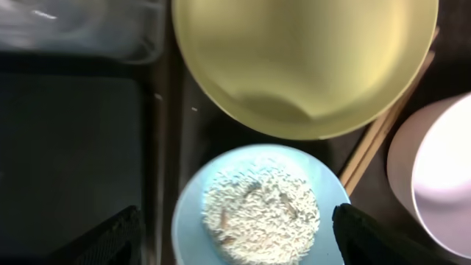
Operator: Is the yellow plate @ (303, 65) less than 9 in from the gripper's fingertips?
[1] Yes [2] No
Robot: 1
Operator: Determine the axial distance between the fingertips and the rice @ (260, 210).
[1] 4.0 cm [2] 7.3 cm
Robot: 2
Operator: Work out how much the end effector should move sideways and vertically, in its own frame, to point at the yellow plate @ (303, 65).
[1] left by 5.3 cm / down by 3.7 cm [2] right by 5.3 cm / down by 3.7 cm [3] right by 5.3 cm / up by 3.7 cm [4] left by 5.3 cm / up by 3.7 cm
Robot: 3
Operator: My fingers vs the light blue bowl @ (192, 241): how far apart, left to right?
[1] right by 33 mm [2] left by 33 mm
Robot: 2
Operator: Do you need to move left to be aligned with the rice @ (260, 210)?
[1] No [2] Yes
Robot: 1
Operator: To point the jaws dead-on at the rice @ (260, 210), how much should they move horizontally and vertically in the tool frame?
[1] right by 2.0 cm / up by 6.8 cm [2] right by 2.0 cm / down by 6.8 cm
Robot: 2
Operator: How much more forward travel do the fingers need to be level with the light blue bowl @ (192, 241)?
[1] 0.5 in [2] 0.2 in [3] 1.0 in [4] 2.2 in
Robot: 4
